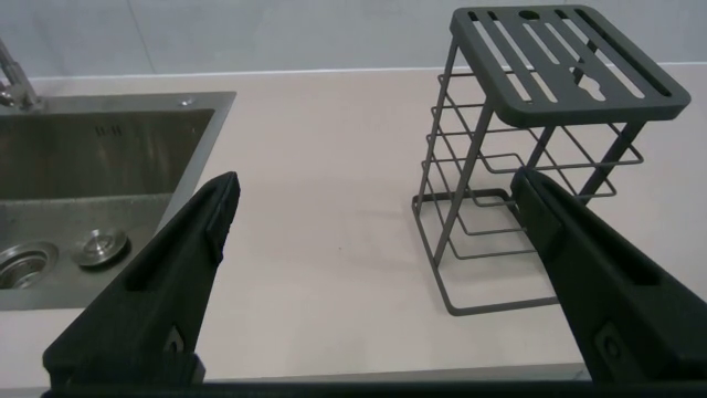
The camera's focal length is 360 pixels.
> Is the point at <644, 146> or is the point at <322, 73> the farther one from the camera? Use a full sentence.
Of the two, the point at <644, 146> and the point at <322, 73>, the farther is the point at <322, 73>.
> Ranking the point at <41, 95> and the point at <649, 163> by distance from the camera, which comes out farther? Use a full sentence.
In this photo, of the point at <41, 95> and the point at <649, 163>, the more distant one is the point at <41, 95>.
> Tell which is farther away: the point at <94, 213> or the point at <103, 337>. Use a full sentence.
Ranking the point at <94, 213> and the point at <103, 337> by depth, the farther comes out as the point at <94, 213>.
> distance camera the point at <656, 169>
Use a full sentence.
The z-distance from the camera to the point at <656, 169> is 406 mm.
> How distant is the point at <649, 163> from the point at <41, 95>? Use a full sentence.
Taking depth into account, the point at <41, 95> and the point at <649, 163> are 887 mm apart.
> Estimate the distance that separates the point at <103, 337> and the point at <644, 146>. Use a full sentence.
The vector from the point at <103, 337> to the point at <644, 146> has a length of 568 mm.
